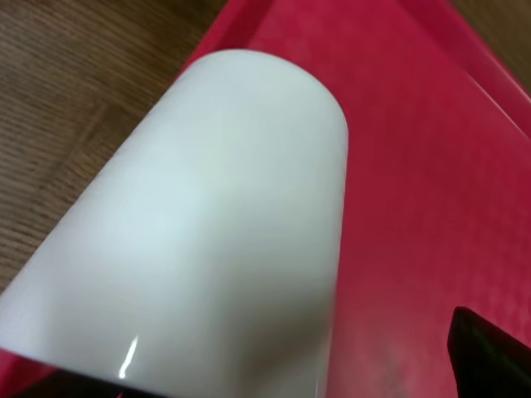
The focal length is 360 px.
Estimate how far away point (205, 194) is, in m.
0.09
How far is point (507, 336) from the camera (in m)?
0.07
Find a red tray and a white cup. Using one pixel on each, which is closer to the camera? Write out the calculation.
Red tray: at (468, 226), depth: about 21.8 cm
White cup: at (166, 299), depth: about 7.5 cm
Depths: 7.5 < 21.8
Answer: white cup
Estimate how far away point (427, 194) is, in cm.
20.3
